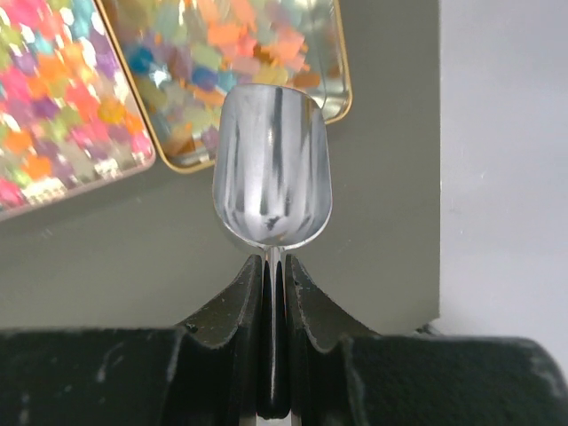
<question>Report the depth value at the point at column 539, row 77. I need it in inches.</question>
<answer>12.9 in.</answer>
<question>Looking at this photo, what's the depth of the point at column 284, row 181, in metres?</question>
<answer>0.153 m.</answer>
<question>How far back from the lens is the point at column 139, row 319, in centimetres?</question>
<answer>38.4 cm.</answer>
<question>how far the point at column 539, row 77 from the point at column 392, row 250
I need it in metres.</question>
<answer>0.260 m.</answer>
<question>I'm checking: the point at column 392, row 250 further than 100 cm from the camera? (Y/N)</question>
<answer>N.</answer>
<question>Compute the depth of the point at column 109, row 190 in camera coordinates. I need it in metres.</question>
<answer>0.326 m.</answer>
